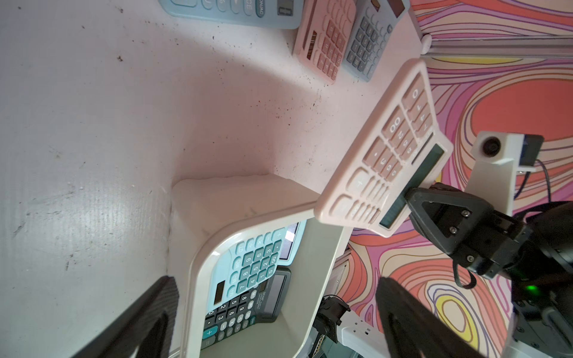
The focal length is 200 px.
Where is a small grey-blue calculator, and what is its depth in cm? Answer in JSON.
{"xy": [279, 14], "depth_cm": 22.5}
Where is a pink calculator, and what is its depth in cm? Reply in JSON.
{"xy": [325, 29], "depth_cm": 28.8}
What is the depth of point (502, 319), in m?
0.534
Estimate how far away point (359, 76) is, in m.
0.408
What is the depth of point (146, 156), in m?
0.213
